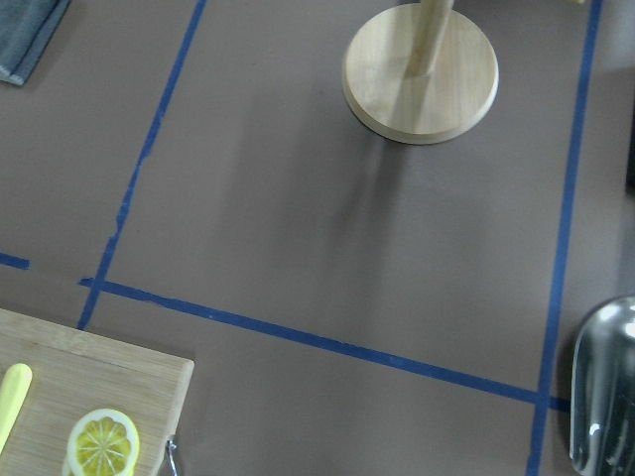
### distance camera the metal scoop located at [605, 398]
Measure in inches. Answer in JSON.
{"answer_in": 13.8}

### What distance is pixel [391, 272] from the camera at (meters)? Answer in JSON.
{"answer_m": 0.411}

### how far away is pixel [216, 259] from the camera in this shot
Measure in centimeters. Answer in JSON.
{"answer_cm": 42.4}

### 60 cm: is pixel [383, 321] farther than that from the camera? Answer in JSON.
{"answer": false}

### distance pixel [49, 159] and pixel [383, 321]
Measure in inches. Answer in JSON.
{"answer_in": 14.4}

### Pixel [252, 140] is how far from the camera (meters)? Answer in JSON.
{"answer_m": 0.452}

